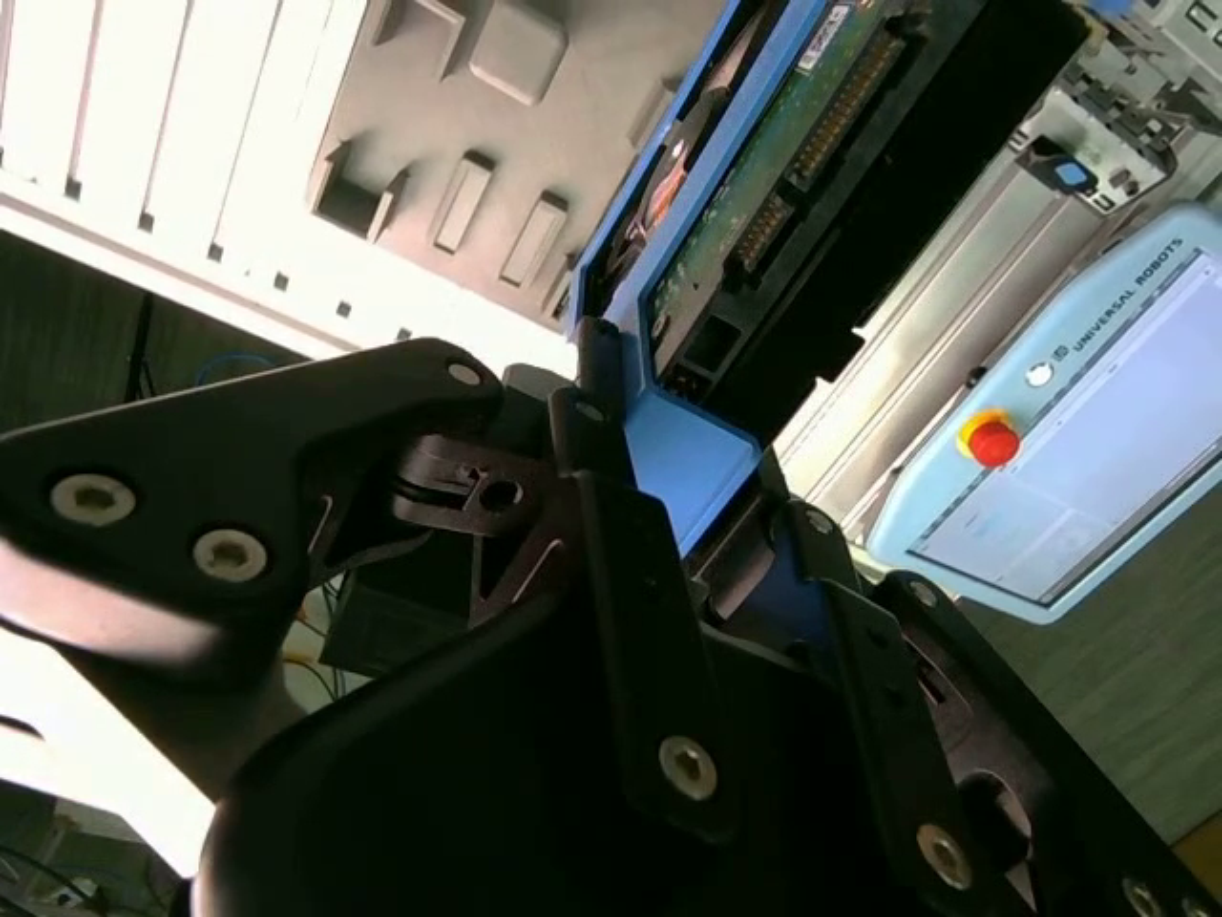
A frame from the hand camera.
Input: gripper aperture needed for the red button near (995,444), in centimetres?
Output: Something like 2.8 cm.
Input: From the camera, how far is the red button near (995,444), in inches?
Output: Roughly 18.8 in.
